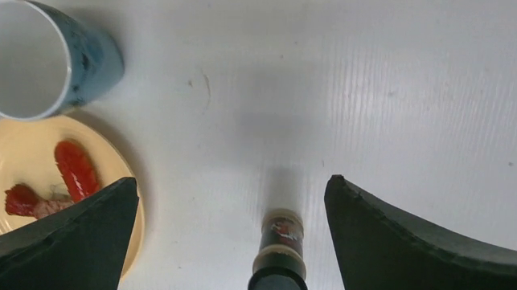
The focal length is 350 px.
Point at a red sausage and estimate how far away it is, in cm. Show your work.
Location: (74, 162)
Edges: (61, 175), (90, 162)
Size in pixels = sqrt((90 - 61)^2 + (175 - 162)^2) = 32 px
Real size: about 2.9 cm
Distance from the camera = focal length * real size / size in pixels = 350 * 2.9 / 32 = 31.7 cm
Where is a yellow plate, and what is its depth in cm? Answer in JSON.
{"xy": [10, 157], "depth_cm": 35.8}
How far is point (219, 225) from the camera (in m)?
0.35
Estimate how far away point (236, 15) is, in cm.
30.2
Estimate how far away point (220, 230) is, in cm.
34.7
